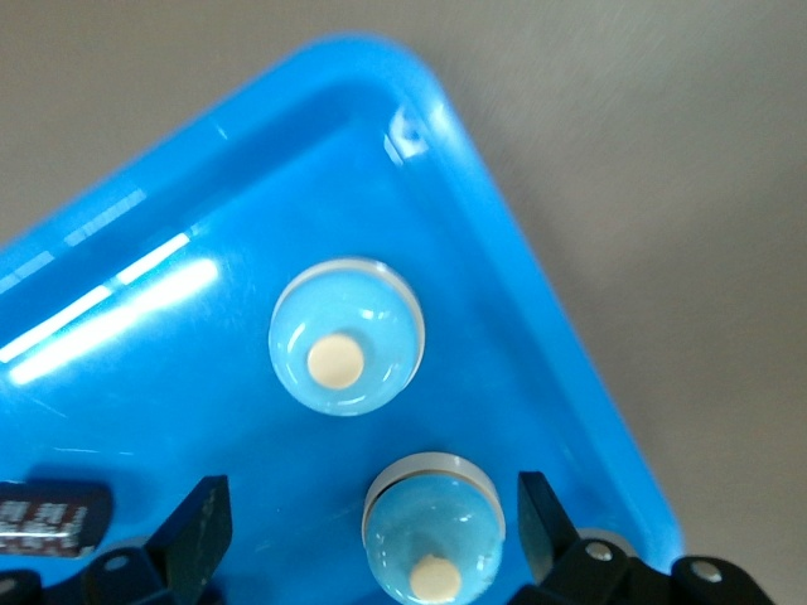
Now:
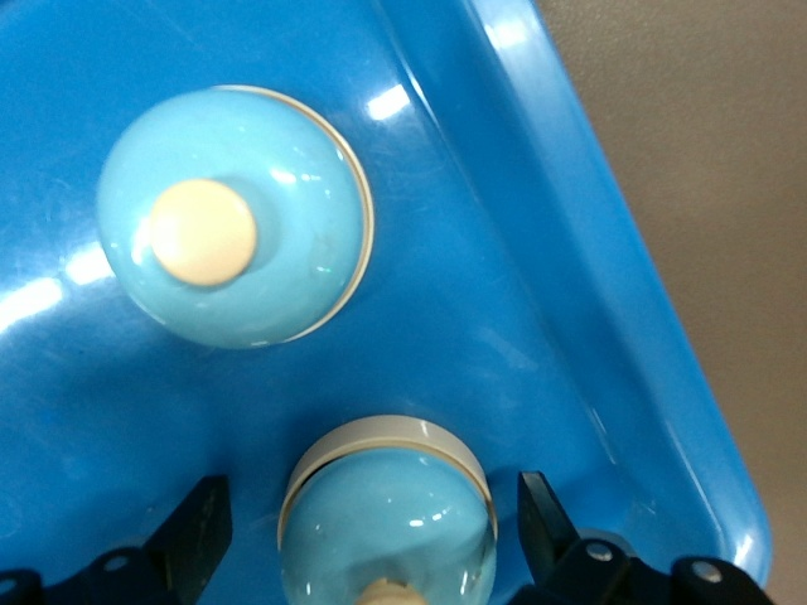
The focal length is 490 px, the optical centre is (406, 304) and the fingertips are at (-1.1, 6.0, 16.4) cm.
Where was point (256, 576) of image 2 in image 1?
[344, 557]
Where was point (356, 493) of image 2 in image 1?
[413, 503]
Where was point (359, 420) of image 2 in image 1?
[415, 455]
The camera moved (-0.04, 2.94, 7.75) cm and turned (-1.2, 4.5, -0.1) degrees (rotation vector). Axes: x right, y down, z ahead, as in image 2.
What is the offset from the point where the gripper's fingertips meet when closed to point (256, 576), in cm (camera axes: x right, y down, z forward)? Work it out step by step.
Same point in image 1: (344, 557)
Lens distortion: small
Corrected for the turn = (344, 557) rotated by (1.2, -4.5, 0.1) degrees = (305, 547)
Shift in x = 305 - 256 = 49 px
Pixels from centre = 305 - 406 = -101 px
Depth = (focal length * move right - pixels from centre * move ahead) / shift = (490 * (-0.04) - (-101) * 7.75) / 49 = (-19.6 - (-782.75)) / 49 = 763.15 / 49 = 15.6 cm
Right of the camera = (x - centre x) * depth / focal length = (256 - 406) * 15.6 / 490 = -4.8 cm
Down from the camera = (y - centre y) * depth / focal length = (576 - 304) * 15.6 / 490 = 8.7 cm
From the fingertips = (right, down, depth) - fingertips = (-4.8, 8.7, 15.6) - (-1.1, 6.0, 16.4) = (-3.7, 2.7, -0.8) cm
If I closed now, would that point be between the fingertips? no
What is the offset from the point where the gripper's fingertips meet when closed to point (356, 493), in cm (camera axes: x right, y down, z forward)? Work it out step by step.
Same point in image 1: (413, 503)
Lens distortion: small
Corrected for the turn = (413, 503) rotated by (1.2, -4.5, 0.1) degrees = (374, 491)
Shift in x = 374 - 356 = 18 px
Pixels from centre = 374 - 406 = -32 px
Depth = (focal length * move right - pixels from centre * move ahead) / shift = (490 * (-0.04) - (-32) * 7.75) / 18 = (-19.6 - (-248)) / 18 = 228.4 / 18 = 12.7 cm
Right of the camera = (x - centre x) * depth / focal length = (356 - 406) * 12.7 / 490 = -1.3 cm
Down from the camera = (y - centre y) * depth / focal length = (493 - 304) * 12.7 / 490 = 4.9 cm
From the fingertips = (right, down, depth) - fingertips = (-1.3, 4.9, 12.7) - (-1.1, 6.0, 16.4) = (-0.2, -1.1, -3.7) cm
If I closed now, would that point be between the fingertips? maybe
